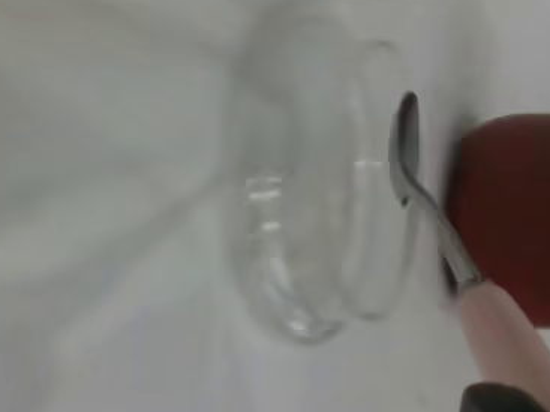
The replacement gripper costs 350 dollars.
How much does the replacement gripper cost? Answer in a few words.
350 dollars

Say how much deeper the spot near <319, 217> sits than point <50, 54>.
11.1 cm

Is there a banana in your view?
No, there is no banana in view.

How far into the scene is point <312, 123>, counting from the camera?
26.6 cm

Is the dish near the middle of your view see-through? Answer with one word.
Yes

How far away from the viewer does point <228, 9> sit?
22.0 cm

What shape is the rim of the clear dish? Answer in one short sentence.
The rim of the clear dish is round.

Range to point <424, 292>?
37.6 cm

